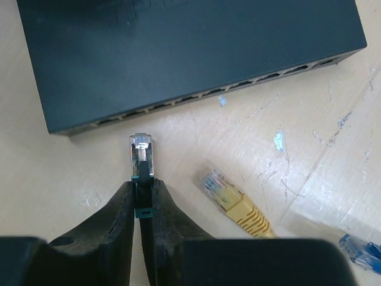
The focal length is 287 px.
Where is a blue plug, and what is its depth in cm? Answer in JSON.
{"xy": [362, 252], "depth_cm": 12.5}
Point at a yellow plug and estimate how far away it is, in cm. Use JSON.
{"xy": [232, 201], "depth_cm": 14.7}
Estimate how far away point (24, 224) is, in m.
0.167
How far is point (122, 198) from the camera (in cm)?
11.7
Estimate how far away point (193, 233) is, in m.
0.082
